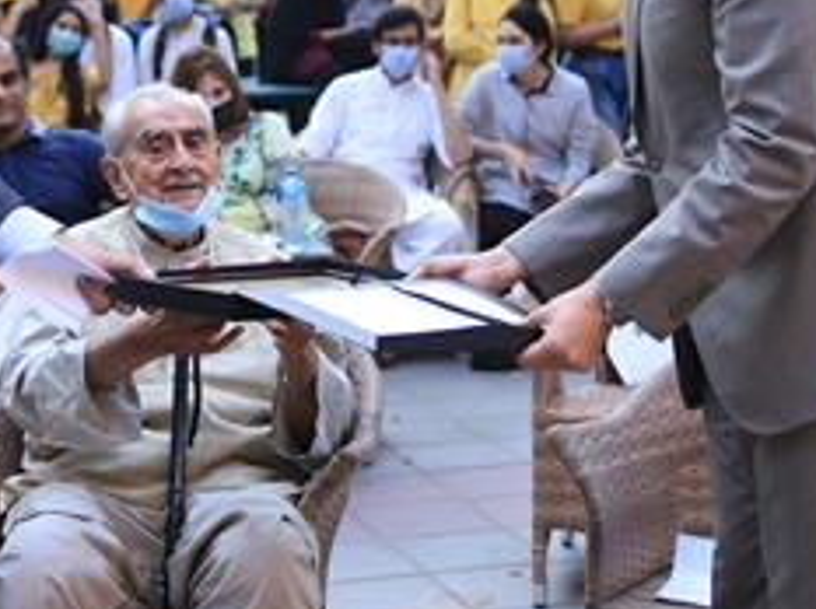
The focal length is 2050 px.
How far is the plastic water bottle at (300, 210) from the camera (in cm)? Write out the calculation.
Edge pixels: (287, 166), (309, 257)
Actual size ≈ 32.6 cm
Size in pixels = sqrt((309 - 287)^2 + (257 - 166)^2) = 94 px
Distance from the camera = focal length * actual size / size in pixels = 2050 * 32.6 / 94 = 711.0 cm
